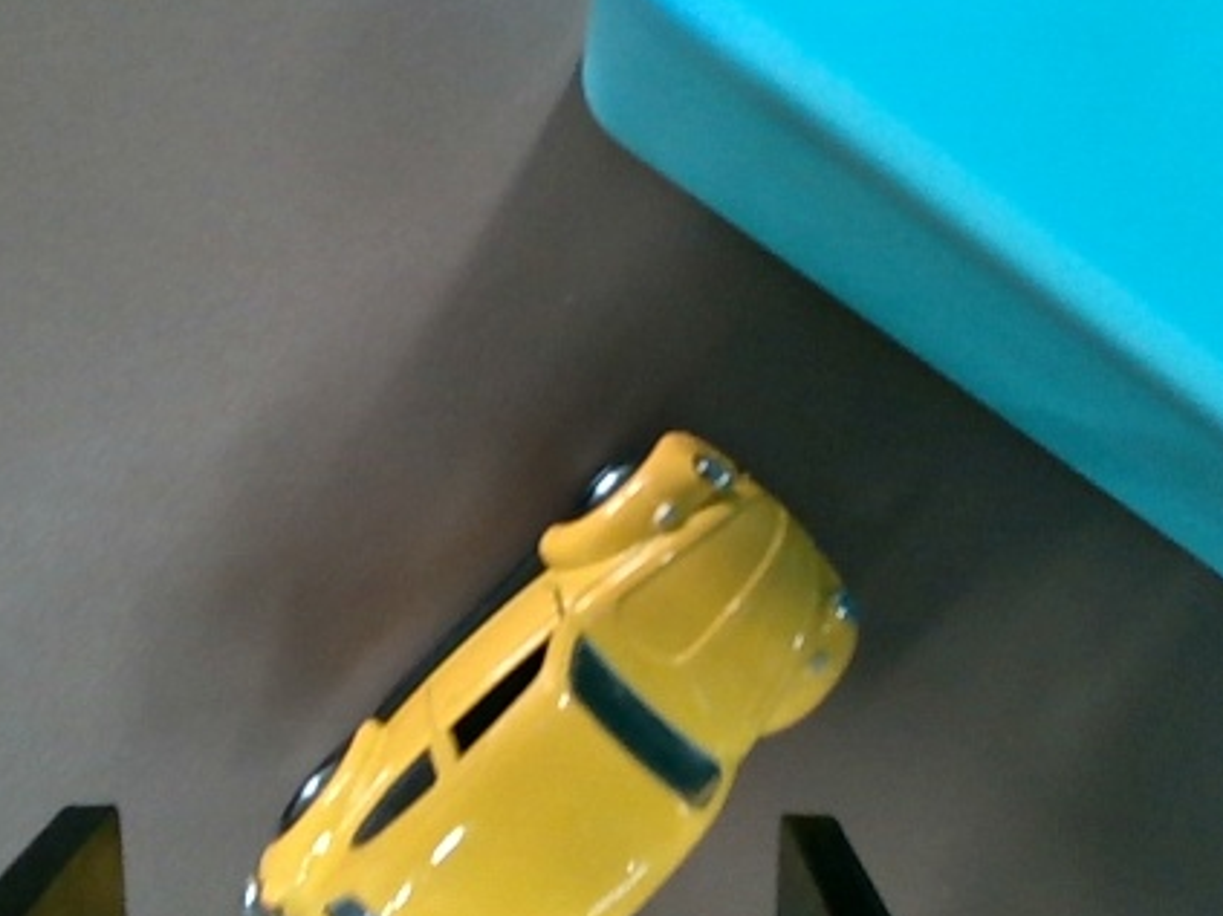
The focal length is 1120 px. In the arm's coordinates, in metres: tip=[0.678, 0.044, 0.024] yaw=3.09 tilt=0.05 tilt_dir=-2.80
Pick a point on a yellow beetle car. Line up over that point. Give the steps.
Yellow beetle car: at (556, 746)
Where the gripper would land: (459, 839)
Gap right in the image ≈ 0.014 m
Gap up in the image ≈ 0.016 m
Image right, in the arm's axes = (cos(yaw), sin(yaw)) = (cos(3.09), sin(3.09)) = (-0.999, 0.052)
Image up, in the arm's axes = (-sin(yaw), cos(yaw)) = (-0.052, -0.999)
Move = gap right × image right + gap up × image up = 0.014 × (-0.999, 0.052) + 0.016 × (-0.052, -0.999) = (-0.015, -0.015) m
New position = tip + move = (0.678, 0.044) + (-0.015, -0.015) = (0.663, 0.029) m
Length of the move = √((-0.015)² + (-0.015)²) = 0.021 m
Lined up before moving (within 0.02 m)? 0.021 ≥ 0.02, so no
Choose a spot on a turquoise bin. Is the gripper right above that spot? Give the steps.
Turquoise bin: at (1105, 137)
Where the gripper would land: (459, 839)
Gap right in the image ≈ 0.109 m
Gap up in the image ≈ 0.105 m
Image right, in the arm's axes = (cos(yaw), sin(yaw)) = (cos(3.09), sin(3.09)) = (-0.999, 0.052)
Image up, in the arm's axes = (-sin(yaw), cos(yaw)) = (-0.052, -0.999)
Move = gap right × image right + gap up × image up = 0.109 × (-0.999, 0.052) + 0.105 × (-0.052, -0.999) = (-0.114, -0.099) m
New position = tip + move = (0.678, 0.044) + (-0.114, -0.099) = (0.564, -0.055) m
Length of the move = √((-0.114)² + (-0.099)²) = 0.151 m
Lined up (within 0.02 m)? 0.151 ≥ 0.02, so no
